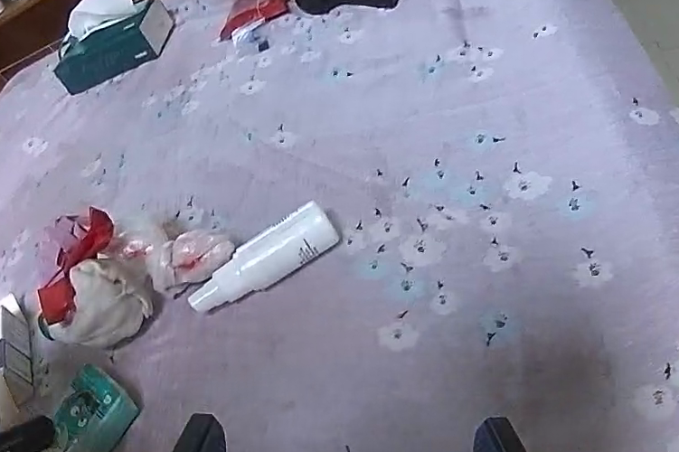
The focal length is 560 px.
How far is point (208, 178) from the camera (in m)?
0.426
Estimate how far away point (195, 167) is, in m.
0.441
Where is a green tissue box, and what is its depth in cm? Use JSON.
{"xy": [114, 42], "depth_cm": 58.2}
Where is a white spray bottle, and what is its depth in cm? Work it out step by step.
Location: (268, 259)
Opposite edges: (191, 308), (330, 219)
Apparent size = √((330 − 191)² + (308 − 219)²) = 165 px
Real size ≈ 10.1 cm
Distance from the camera = focal length × real size / apparent size = 560 × 10.1 / 165 = 34.3 cm
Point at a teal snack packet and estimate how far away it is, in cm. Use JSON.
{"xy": [84, 422], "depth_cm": 30.8}
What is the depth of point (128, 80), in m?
0.600
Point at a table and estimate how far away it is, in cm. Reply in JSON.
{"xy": [448, 128], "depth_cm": 36.5}
